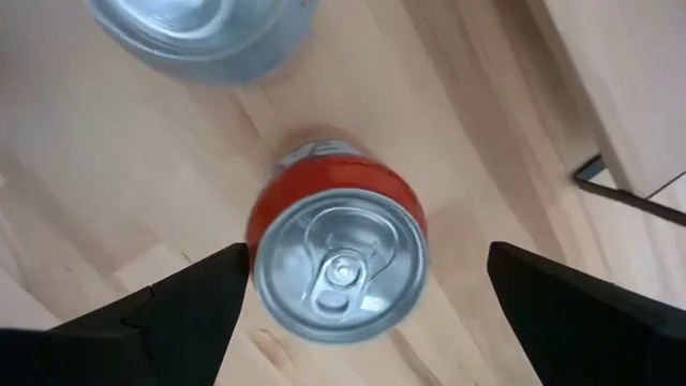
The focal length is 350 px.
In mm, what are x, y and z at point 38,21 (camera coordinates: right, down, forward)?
(-157, -90, 179)

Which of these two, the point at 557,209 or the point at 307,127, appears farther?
the point at 557,209

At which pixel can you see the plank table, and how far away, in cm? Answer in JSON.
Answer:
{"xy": [128, 183], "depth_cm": 20.8}

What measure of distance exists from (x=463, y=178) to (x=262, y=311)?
0.165 m

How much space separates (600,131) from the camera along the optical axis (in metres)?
0.189

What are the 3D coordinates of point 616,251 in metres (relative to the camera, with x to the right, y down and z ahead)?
(0.208, 0.042, 0.261)

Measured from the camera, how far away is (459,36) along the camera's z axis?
0.666 feet

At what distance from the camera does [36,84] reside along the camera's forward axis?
188 millimetres

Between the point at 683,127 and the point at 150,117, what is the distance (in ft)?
0.961

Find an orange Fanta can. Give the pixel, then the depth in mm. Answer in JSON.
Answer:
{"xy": [338, 263], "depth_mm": 108}

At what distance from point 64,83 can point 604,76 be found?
283 millimetres

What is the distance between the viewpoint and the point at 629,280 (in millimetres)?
270

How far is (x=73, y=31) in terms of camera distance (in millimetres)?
182

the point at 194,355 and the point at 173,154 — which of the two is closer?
the point at 194,355

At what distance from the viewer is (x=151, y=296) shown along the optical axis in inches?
2.76

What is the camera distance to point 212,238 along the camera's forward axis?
22.4 centimetres

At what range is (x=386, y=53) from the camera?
0.202 m

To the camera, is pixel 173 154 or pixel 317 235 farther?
pixel 173 154

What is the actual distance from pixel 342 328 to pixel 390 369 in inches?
7.35
